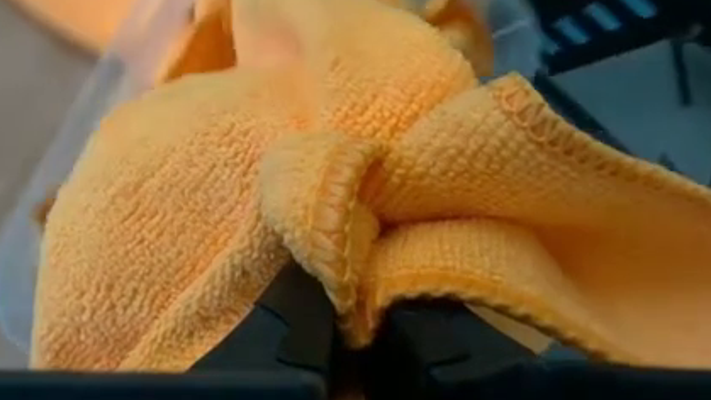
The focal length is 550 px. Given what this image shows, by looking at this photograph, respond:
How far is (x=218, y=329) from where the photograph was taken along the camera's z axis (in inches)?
3.68

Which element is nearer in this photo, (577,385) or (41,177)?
(577,385)

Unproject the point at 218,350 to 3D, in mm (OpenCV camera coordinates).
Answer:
(-16, 17, 62)

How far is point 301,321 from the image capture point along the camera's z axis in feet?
0.23

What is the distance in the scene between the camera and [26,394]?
32mm

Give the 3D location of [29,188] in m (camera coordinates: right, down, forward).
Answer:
(-0.199, -0.006, 0.314)

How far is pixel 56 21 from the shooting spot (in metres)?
0.31

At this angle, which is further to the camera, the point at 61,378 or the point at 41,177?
the point at 41,177

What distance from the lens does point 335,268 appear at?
80 millimetres

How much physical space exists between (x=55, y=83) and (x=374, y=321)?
1.063 feet

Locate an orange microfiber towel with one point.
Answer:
(258, 200)

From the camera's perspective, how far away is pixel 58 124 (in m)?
0.32

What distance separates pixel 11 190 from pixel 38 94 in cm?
6.2

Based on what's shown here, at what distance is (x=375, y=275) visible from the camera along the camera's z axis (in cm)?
8.5

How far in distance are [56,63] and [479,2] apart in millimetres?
357

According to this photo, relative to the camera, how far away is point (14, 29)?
1.029ft
